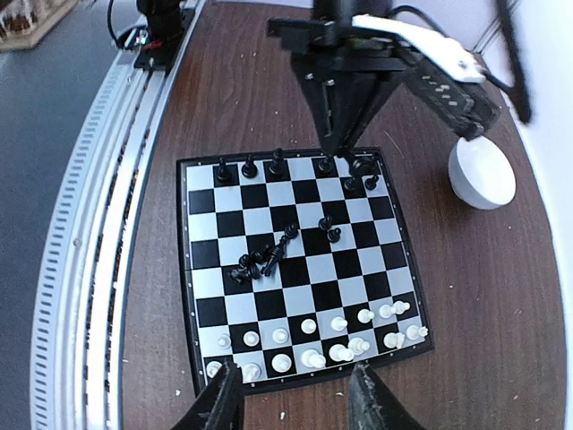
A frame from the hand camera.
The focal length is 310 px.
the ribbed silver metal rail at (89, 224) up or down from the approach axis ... down
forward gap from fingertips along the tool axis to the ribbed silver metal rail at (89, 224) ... 9.1 inches
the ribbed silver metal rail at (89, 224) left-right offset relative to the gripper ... left 10.1 inches
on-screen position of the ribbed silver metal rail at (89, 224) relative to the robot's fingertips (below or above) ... above
